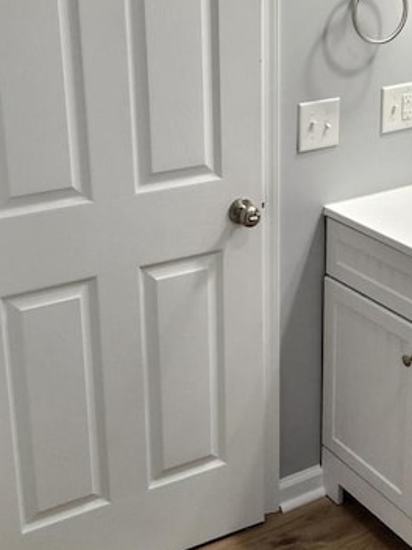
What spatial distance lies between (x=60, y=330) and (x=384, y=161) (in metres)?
0.97

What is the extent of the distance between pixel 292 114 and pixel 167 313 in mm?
568

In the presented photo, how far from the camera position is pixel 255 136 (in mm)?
2005

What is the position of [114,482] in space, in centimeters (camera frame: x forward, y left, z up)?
(214, 22, -50)

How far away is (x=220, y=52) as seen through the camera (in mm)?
1873

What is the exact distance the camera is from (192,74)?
186cm

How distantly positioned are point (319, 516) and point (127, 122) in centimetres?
126

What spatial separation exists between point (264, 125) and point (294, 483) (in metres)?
1.04

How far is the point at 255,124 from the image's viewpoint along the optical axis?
199 centimetres

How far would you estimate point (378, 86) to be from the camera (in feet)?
7.09

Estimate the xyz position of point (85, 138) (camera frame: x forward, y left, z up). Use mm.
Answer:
(1803, 259, 294)

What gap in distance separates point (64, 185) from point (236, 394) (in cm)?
74

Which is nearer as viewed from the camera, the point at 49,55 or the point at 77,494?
the point at 49,55

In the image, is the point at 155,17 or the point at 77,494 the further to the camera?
the point at 77,494

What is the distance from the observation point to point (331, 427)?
94.4 inches

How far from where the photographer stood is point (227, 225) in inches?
80.8

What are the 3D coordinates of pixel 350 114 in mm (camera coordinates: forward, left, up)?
(2144, -369, 410)

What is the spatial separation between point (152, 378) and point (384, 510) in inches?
27.9

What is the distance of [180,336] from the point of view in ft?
6.85

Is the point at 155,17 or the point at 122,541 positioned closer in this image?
the point at 155,17

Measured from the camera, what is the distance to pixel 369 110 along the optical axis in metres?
2.17
